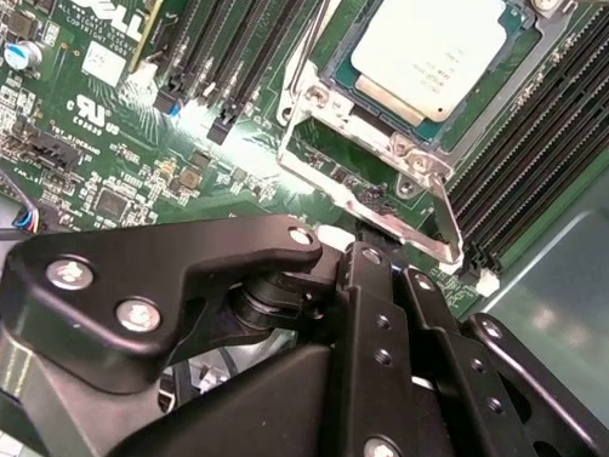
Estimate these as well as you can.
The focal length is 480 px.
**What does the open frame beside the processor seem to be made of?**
It seems to be made of shiny metal.

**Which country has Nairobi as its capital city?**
Kenya

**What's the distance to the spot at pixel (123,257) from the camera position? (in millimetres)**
about 83 mm

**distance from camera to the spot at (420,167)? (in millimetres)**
about 187 mm

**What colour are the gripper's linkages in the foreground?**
The gripper's linkages are black.

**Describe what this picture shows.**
A black robotic gripper is positioned over a green computer circuit board with a processor and rows of long dark slots.

